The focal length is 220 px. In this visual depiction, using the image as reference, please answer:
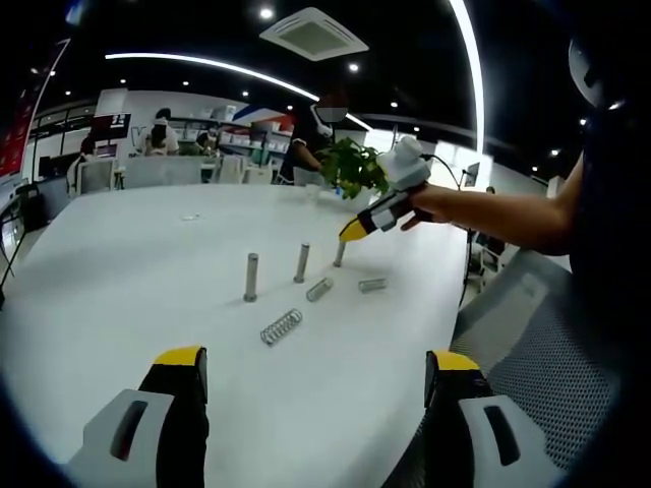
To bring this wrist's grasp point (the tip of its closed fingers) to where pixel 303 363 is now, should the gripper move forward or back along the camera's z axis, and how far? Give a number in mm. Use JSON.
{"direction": "forward", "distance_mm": 62}

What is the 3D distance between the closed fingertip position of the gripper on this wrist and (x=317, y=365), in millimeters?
77

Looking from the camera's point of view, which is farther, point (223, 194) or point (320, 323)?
point (223, 194)

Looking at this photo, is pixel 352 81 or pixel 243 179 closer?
pixel 243 179

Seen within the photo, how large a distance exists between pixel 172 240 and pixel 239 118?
5353mm

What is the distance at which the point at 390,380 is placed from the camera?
0.172 meters

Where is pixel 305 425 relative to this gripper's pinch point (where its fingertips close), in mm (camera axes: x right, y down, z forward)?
(-16, 66, 4)

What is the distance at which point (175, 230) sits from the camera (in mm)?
385

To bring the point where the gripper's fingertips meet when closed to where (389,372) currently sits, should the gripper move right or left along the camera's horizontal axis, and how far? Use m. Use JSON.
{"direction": "right", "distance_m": 0.062}

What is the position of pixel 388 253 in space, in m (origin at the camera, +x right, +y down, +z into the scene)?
(0.164, 0.001, 0.521)

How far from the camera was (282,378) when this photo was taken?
0.156m

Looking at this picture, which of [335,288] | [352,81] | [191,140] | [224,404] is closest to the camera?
[224,404]

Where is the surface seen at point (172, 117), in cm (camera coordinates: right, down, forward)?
(-349.3, -316.9, 335.4)

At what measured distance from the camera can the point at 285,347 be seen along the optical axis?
7.55 inches

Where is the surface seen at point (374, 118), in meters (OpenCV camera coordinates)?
(1.375, -3.529, 4.728)

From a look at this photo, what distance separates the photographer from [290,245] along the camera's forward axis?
0.438 meters

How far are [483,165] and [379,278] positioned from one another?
5.461 m

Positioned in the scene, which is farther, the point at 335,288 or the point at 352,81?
the point at 352,81

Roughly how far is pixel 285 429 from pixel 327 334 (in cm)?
11.8

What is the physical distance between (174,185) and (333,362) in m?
1.175

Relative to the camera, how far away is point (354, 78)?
128.90 inches

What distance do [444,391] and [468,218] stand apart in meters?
0.301

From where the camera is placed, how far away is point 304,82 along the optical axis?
11.657 ft

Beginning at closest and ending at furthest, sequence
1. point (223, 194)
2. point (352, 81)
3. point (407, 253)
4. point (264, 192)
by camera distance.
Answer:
point (407, 253)
point (223, 194)
point (264, 192)
point (352, 81)

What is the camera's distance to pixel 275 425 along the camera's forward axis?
0.374ft

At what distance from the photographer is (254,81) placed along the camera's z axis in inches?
149.66

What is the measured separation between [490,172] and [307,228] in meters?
5.364
